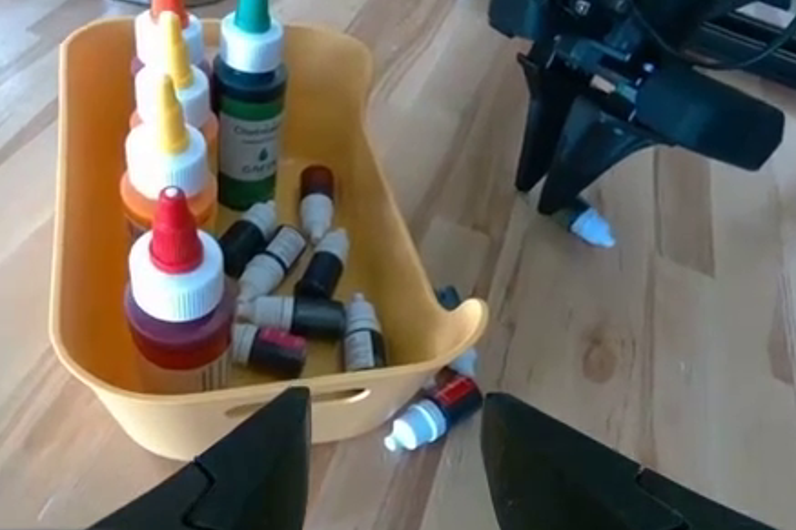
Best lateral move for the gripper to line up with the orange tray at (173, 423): left.
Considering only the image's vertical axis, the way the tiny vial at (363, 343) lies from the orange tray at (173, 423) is up.
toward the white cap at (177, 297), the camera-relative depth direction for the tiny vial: closer
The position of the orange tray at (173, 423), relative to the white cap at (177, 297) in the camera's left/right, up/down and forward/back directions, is 0.4 centimeters to the left, 3.9 centimeters down and 1.1 centimeters forward.
